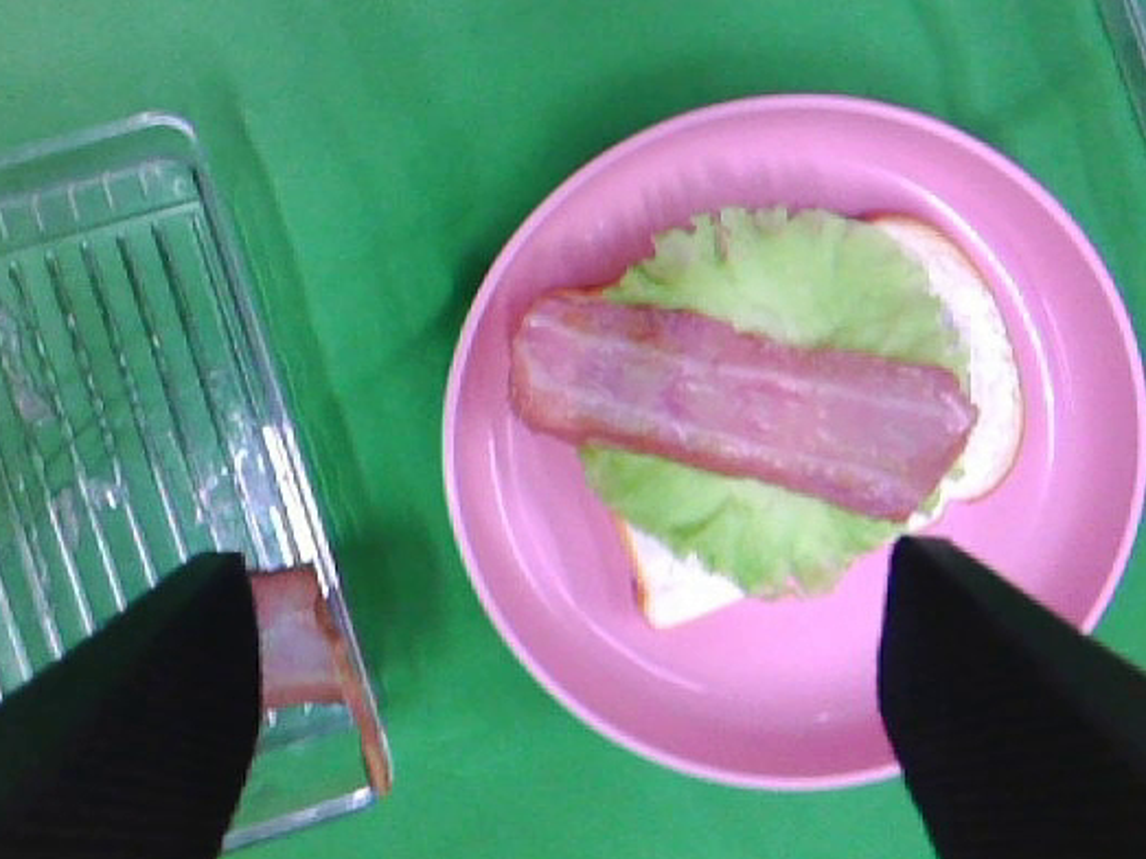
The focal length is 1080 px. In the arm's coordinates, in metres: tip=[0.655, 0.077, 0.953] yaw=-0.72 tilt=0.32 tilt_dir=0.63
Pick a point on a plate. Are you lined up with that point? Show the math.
Plate: pixel (750, 695)
Going straight down, the gripper lands at: (498, 405)
Gap right in the image ≈ 0.080 m
Gap up in the image ≈ -0.092 m
Image right, in the arm's axes = (cos(yaw), sin(yaw)) = (cos(-0.72), sin(-0.72)) = (0.752, -0.659)
Image up, in the arm's axes = (-sin(yaw), cos(yaw)) = (0.659, 0.752)
Move = gap right · image right + gap up · image up = 0.080 · (0.752, -0.659) + (-0.092) · (0.659, 0.752) = (0.000, -0.122) m
Goal = tip + move = (0.655, 0.077) + (0.000, -0.122) = (0.655, -0.045) m
Length of the move = √(0.000² + (-0.122)²) = 0.122 m
Lined up (within 0.02 m)? 0.122 ≥ 0.02, so no
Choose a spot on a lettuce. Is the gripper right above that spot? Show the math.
Lettuce: pixel (814, 279)
Going straight down, the gripper lands at: (498, 405)
Gap right in the image ≈ 0.093 m
Gap up in the image ≈ 0.039 m
Image right, in the arm's axes = (cos(yaw), sin(yaw)) = (cos(-0.72), sin(-0.72)) = (0.752, -0.659)
Image up, in the arm's axes = (-sin(yaw), cos(yaw)) = (0.659, 0.752)
Move = gap right · image right + gap up · image up = 0.093 · (0.752, -0.659) + 0.039 · (0.659, 0.752) = (0.096, -0.032) m
Goal = tip + move = (0.655, 0.077) + (0.096, -0.032) = (0.751, 0.045) m
Length of the move = √(0.096² + (-0.032)²) = 0.101 m
Lined up (within 0.02 m)? 0.101 ≥ 0.02, so no
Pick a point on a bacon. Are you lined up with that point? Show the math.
Bacon: pixel (862, 432)
Going straight down, the gripper lands at: (498, 405)
Gap right in the image ≈ 0.106 m
Gap up in the image ≈ -0.006 m
Image right, in the arm's axes = (cos(yaw), sin(yaw)) = (cos(-0.72), sin(-0.72)) = (0.752, -0.659)
Image up, in the arm's axes = (-sin(yaw), cos(yaw)) = (0.659, 0.752)
Move = gap right · image right + gap up · image up = 0.106 · (0.752, -0.659) + (-0.006) · (0.659, 0.752) = (0.076, -0.074) m
Goal = tip + move = (0.655, 0.077) + (0.076, -0.074) = (0.731, 0.003) m
Length of the move = √(0.076² + (-0.074)²) = 0.106 m
Lined up (within 0.02 m)? 0.106 ≥ 0.02, so no
